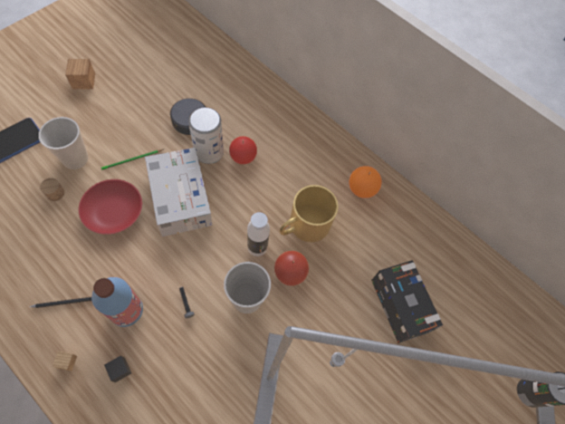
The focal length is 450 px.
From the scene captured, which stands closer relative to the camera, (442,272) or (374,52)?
(374,52)

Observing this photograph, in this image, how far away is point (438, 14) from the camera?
2.190 m

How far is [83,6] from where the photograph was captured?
120.1 cm

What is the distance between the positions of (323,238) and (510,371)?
555mm

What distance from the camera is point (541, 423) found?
2.696 feet

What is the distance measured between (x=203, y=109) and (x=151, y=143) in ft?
0.576

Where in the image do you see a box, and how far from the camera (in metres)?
(177,192), 0.917 metres

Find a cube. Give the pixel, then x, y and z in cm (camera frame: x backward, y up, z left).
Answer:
[64, 361], at (-79.6, -26.1, 38.2)

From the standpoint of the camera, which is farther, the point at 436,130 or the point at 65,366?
the point at 436,130

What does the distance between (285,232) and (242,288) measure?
14.2 centimetres

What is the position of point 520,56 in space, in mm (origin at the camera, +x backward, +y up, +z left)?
(-2108, 722, -1106)

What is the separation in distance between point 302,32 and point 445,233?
0.535 m

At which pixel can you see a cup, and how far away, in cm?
(62, 137), 96.9 cm

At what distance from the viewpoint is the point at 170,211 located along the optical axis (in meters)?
0.898

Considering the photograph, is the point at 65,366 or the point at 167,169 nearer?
the point at 65,366

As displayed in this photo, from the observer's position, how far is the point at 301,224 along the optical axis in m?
0.896

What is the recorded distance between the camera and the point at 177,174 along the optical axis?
3.067 feet

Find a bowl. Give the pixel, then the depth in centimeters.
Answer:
(110, 207), 95.3 centimeters

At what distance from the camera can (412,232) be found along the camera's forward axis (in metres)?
0.983

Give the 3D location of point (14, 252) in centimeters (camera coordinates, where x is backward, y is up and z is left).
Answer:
(-90.0, -8.0, 53.2)

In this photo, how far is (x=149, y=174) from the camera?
0.930 metres
